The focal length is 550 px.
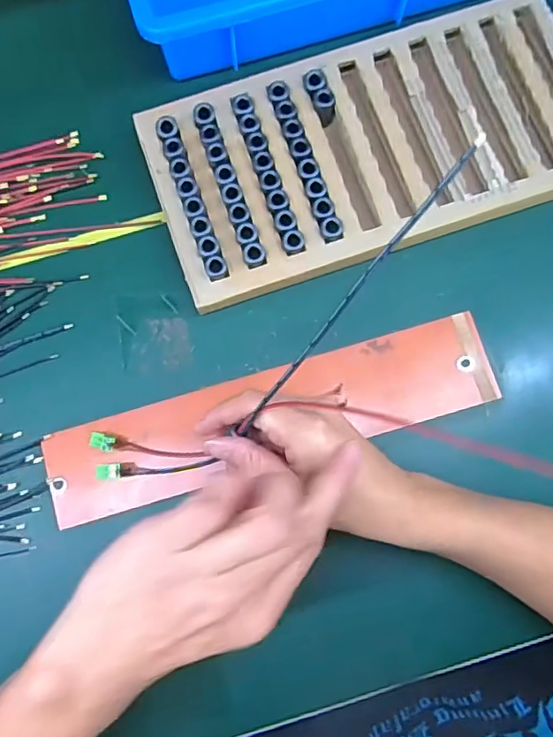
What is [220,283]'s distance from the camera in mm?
427

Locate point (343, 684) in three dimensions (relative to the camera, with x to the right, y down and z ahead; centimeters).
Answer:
(4.8, 22.8, 40.3)

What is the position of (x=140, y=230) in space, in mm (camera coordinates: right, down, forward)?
(-113, -114, 455)

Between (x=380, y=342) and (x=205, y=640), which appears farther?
(x=380, y=342)

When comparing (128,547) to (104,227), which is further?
(104,227)

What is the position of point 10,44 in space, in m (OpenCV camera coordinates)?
(-0.259, -0.315, 0.534)

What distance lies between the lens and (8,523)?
0.418m

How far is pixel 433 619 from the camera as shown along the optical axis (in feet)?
1.320

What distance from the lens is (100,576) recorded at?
0.899 feet

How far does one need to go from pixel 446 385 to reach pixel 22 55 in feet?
1.662

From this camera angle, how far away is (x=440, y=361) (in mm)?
427

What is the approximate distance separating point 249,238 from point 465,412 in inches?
8.52

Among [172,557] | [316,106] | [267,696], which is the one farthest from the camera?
[316,106]

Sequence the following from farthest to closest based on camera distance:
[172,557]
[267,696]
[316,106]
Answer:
[316,106] → [267,696] → [172,557]

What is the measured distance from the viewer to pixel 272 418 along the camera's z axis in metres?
0.347

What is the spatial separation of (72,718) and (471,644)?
0.265 metres

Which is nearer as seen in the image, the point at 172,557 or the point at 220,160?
the point at 172,557

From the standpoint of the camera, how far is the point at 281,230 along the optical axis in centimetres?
42.6

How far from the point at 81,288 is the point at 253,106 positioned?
0.664 ft

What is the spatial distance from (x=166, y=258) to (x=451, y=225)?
22.9cm

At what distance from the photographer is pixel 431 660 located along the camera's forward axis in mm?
399

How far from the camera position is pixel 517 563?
1.139 ft

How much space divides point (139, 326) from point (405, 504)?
0.245 metres
